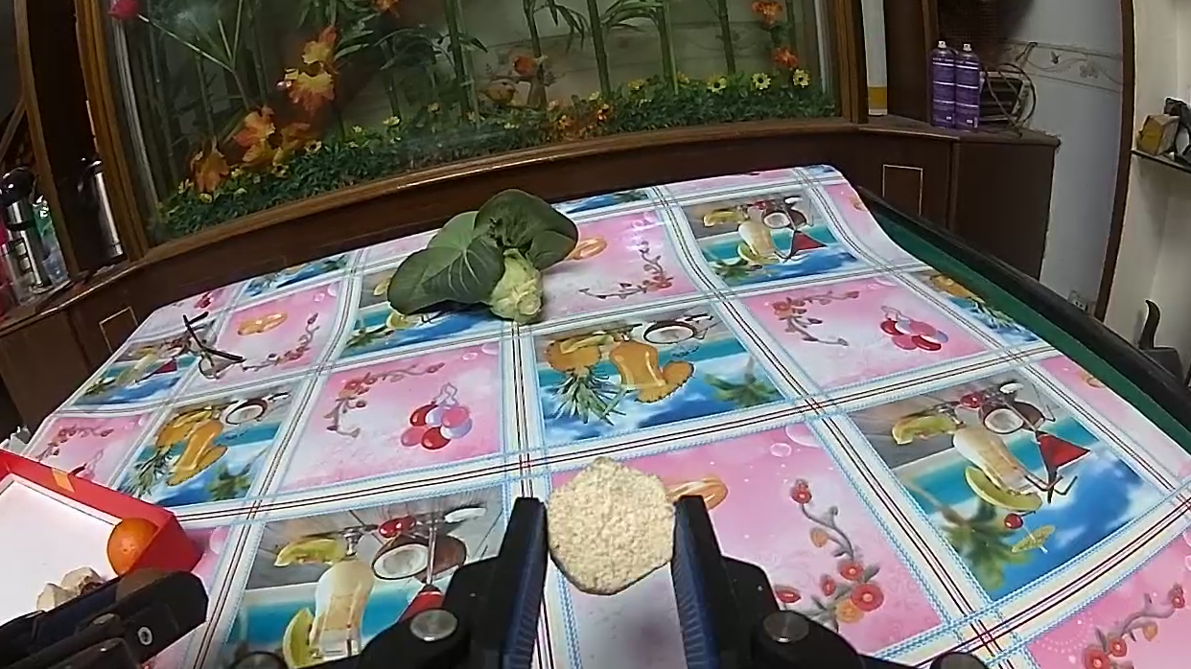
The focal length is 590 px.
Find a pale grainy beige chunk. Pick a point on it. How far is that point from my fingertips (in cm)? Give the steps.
Where the fingertips would meet: at (608, 530), depth: about 12.9 cm
Pale grainy beige chunk: at (613, 516), depth: about 12.5 cm
Forward = object depth - fingertip depth = 12.5 - 12.9 = -0.4 cm
Right of the fingertips: about 0.1 cm
Down from the fingertips: about -0.4 cm
Distance = sqrt(forward^2 + right^2 + down^2) = sqrt((-0.4)^2 + 0.1^2 + (-0.4)^2) = 0.6 cm
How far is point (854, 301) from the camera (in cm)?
36.7
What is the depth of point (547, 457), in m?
0.262
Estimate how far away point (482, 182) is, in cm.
113.9
